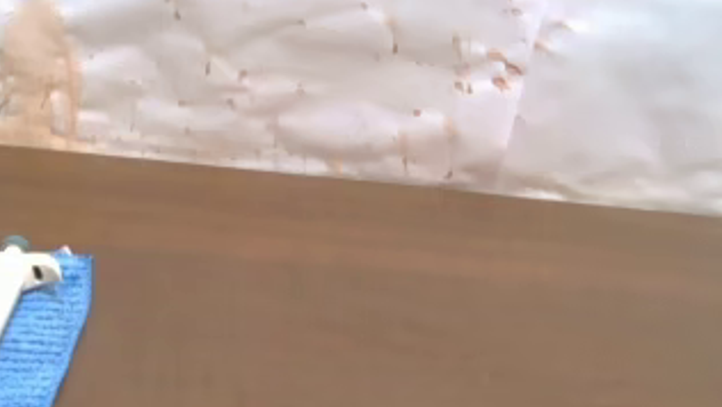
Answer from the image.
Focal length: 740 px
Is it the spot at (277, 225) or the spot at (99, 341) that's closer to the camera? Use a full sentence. Weighing the spot at (277, 225) against the spot at (99, 341) for camera distance, the nearer is the spot at (99, 341).
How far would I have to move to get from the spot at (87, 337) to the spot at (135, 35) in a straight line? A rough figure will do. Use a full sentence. The distance separating the spot at (87, 337) and the spot at (135, 35) is roughly 28 cm.
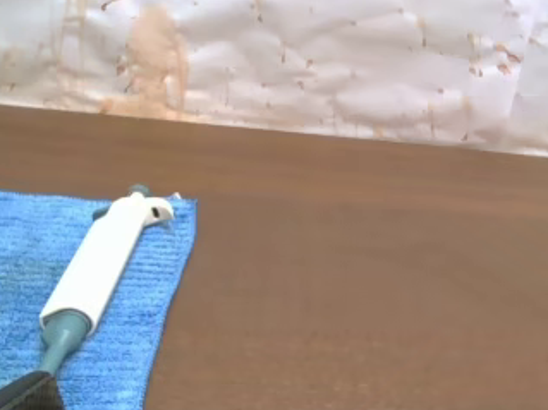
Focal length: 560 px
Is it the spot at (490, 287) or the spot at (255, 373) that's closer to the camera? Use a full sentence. Weighing the spot at (490, 287) against the spot at (255, 373) for camera distance, the nearer is the spot at (255, 373).
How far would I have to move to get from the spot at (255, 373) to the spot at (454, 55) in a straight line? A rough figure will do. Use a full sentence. The distance separating the spot at (255, 373) and the spot at (454, 55) is roughly 42 cm.
